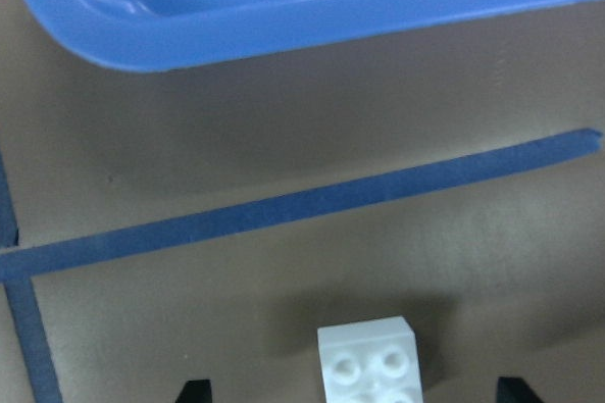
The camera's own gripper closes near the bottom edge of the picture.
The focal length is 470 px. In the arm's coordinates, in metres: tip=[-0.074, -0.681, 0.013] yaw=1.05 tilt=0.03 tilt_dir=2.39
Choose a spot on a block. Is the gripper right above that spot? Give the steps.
Block: pixel (370, 388)
Going straight down, the gripper lands at: (356, 386)
Error right in the picture ≈ 0.004 m
Error up in the picture ≈ 0.001 m
Picture right, in the arm's axes = (cos(yaw), sin(yaw)) = (cos(1.05), sin(1.05)) = (0.498, 0.867)
Picture up, in the arm's axes = (-sin(yaw), cos(yaw)) = (-0.867, 0.498)
Move = error right · picture right + error up · picture up = 0.004 · (0.498, 0.867) + 0.001 · (-0.867, 0.498) = (0.001, 0.004) m
Target = tip + move = (-0.074, -0.681) + (0.001, 0.004) = (-0.073, -0.677) m
Distance to move = √(0.001² + 0.004²) = 0.004 m
Lined up (within 0.02 m)? 0.004 < 0.02, so yes
